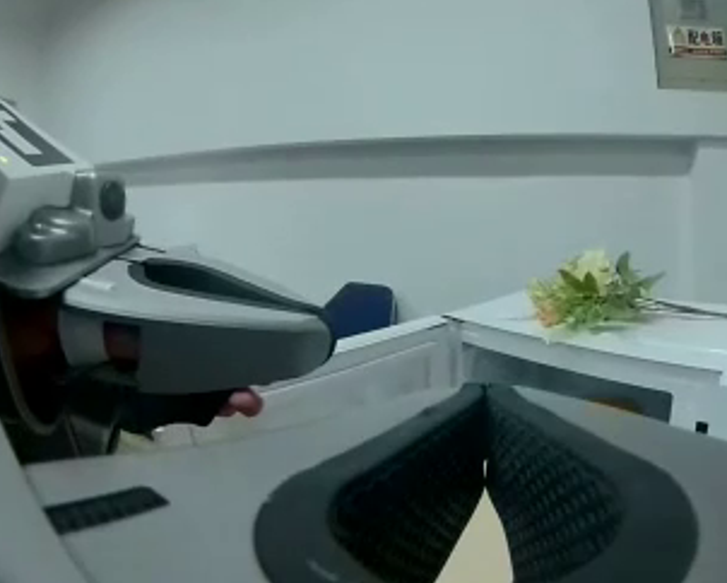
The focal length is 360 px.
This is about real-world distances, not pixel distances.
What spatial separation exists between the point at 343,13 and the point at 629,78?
1318 mm

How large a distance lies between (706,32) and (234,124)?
7.402 ft

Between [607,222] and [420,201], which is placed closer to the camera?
[607,222]

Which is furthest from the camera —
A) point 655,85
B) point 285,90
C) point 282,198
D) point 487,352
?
point 282,198

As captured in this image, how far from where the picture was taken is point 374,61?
54.54 inches

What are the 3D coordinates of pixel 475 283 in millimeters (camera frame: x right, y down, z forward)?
(480, -27, 1545)

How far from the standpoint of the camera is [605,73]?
101.2cm

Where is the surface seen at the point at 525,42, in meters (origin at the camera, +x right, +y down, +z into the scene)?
(0.598, -0.986, 1.112)

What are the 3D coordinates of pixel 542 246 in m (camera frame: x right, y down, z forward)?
(0.742, -0.168, 1.390)

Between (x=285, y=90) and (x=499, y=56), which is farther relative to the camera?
(x=285, y=90)

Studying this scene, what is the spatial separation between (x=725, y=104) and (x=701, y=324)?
4.420 feet

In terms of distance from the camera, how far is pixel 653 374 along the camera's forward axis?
0.281 metres

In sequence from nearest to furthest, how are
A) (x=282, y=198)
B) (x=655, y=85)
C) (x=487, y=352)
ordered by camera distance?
(x=487, y=352), (x=655, y=85), (x=282, y=198)

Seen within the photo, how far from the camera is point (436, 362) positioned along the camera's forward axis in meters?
0.490

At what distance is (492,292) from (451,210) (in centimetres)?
40.5

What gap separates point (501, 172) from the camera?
1.390 meters

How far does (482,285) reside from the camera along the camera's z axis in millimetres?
1534

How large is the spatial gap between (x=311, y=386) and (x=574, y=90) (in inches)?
54.25

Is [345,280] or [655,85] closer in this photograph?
[655,85]

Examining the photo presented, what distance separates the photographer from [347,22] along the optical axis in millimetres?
1400

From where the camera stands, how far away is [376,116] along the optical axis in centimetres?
142.7

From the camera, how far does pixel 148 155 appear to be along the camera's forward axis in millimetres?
2010

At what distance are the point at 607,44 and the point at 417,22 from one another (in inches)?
32.45
